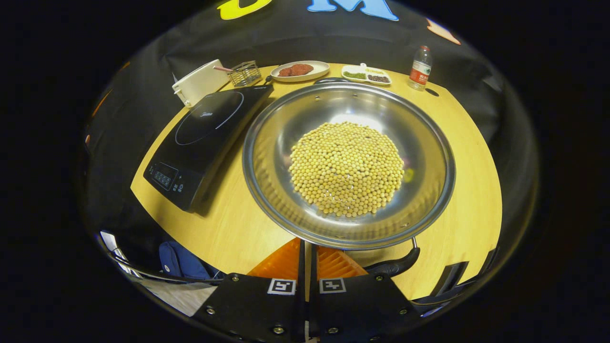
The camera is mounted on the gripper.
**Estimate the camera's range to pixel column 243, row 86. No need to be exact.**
42 centimeters

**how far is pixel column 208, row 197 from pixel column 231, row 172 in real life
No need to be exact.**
7 centimeters

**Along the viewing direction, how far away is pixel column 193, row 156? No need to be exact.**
21 centimeters

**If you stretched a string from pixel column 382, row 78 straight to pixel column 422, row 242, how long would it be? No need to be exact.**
54 centimeters

